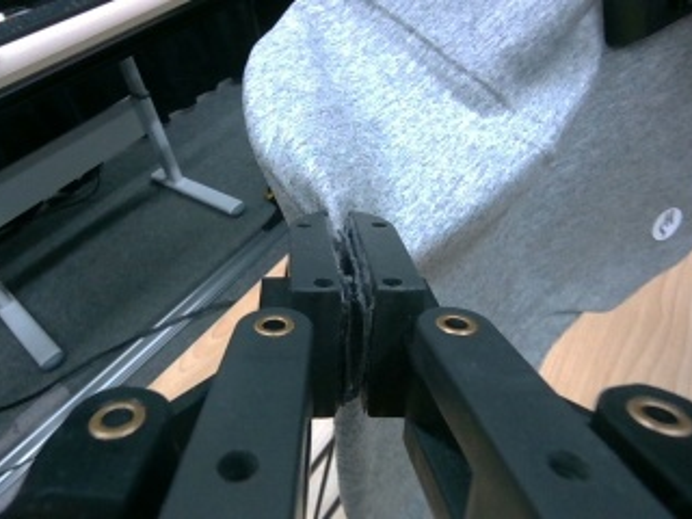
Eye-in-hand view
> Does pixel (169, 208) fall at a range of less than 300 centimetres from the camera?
Yep.
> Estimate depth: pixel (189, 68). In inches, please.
86.2 inches.
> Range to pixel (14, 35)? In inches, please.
39.7 inches.
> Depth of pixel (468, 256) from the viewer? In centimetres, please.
16.7 centimetres.
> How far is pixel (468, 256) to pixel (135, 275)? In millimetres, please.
1524 millimetres.
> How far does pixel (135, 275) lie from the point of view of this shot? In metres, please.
1.496 metres.
